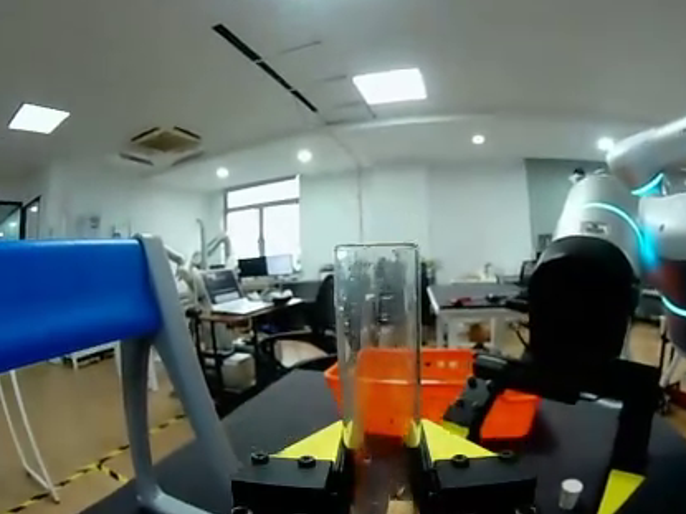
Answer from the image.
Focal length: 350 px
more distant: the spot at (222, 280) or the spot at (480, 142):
spot at (480, 142)
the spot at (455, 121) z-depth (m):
3.6
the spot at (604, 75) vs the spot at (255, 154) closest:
spot at (604, 75)
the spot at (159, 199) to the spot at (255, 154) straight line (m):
1.9
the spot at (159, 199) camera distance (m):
5.1
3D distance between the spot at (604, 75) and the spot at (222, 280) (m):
3.6
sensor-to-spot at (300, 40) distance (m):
2.2
